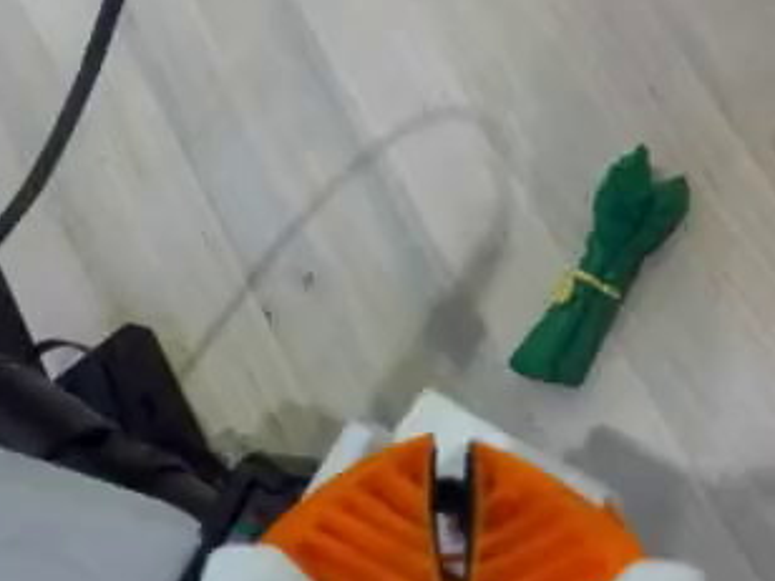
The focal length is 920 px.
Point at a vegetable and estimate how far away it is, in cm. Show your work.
Pixel: (607, 267)
Edge pixels: (531, 379), (657, 176)
Size in pixels = sqrt((657 - 531)^2 + (379 - 176)^2) = 239 px
Real size ≈ 9.2 cm
Depth = focal length * real size / size in pixels = 920 * 9.2 / 239 = 35.4 cm
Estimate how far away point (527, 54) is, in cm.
40.1
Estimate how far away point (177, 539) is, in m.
0.220
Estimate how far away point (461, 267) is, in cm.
40.7
